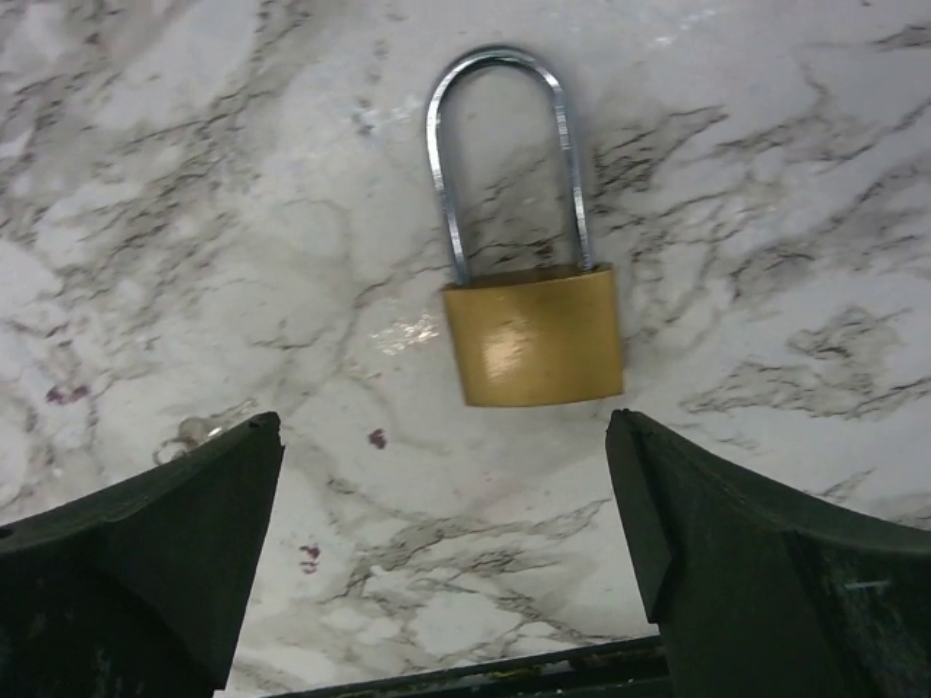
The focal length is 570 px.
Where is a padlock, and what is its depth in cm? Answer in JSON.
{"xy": [534, 333], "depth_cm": 18.9}
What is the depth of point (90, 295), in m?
0.23
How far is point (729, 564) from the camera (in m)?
0.09
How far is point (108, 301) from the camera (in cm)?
23.0
